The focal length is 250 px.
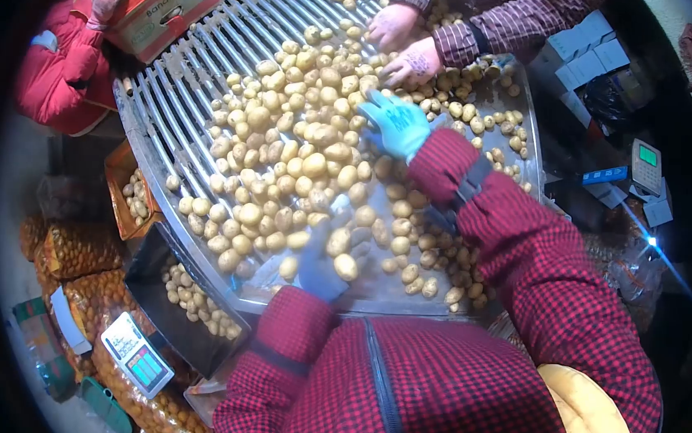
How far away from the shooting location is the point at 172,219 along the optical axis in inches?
16.89

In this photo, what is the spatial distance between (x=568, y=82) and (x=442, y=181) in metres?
2.10

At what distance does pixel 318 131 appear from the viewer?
17.52 inches

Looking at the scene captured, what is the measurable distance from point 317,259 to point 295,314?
0.09 m

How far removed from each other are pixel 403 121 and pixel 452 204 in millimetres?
143

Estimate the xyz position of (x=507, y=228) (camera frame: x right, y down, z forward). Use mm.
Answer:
(186, 13, 251)

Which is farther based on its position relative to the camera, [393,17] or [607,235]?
[607,235]

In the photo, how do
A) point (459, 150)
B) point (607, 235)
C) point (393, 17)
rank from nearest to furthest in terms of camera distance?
point (459, 150)
point (393, 17)
point (607, 235)

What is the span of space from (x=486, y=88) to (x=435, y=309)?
584mm

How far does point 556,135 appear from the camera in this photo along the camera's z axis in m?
1.25

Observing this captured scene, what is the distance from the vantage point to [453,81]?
0.51m

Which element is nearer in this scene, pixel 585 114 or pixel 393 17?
pixel 393 17

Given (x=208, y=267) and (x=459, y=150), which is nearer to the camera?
(x=459, y=150)

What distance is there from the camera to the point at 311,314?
349 mm

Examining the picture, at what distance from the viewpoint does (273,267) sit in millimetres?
505

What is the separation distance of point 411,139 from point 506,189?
156 mm

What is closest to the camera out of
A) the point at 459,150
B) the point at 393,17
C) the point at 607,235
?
the point at 459,150

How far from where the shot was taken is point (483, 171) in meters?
0.30

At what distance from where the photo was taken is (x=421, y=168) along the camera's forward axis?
0.33 meters

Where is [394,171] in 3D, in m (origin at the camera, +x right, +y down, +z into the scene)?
(0.097, -0.091, 0.505)

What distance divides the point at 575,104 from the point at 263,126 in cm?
203.7

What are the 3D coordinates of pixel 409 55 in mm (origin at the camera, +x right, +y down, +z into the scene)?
(119, -329, 430)

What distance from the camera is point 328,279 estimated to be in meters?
0.39
